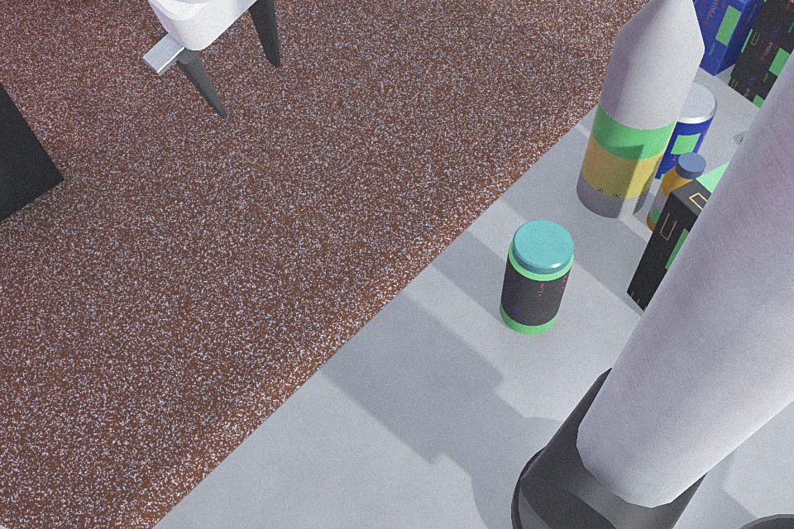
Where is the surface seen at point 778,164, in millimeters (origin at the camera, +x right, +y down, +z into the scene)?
(127, -33, 230)

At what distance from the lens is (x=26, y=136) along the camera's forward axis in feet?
6.675

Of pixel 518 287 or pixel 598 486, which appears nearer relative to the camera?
pixel 598 486

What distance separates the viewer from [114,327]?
6.238 ft

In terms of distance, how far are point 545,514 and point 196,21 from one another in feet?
1.443

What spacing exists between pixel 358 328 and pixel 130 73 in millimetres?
1376

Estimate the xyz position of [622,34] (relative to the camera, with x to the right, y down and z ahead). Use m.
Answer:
(0.229, -0.234, 0.700)

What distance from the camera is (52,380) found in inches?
71.58

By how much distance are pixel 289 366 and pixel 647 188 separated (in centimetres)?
119.3

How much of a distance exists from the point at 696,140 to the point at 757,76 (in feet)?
0.652

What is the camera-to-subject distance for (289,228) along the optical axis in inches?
81.52

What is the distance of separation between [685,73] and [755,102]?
360 mm

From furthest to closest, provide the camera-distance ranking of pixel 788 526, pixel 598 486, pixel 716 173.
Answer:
pixel 716 173 > pixel 788 526 > pixel 598 486

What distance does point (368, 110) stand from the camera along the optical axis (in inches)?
92.22

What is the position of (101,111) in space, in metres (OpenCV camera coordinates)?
(-1.027, -0.533, 2.396)

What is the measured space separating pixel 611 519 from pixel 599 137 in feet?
1.513

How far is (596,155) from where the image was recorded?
81.1 centimetres

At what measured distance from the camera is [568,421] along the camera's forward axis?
0.547m

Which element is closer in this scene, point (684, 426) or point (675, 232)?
point (684, 426)

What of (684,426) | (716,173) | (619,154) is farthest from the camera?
(619,154)

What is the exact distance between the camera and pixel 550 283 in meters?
0.690

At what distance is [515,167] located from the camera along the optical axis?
85.42 inches

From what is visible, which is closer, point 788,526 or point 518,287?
point 788,526
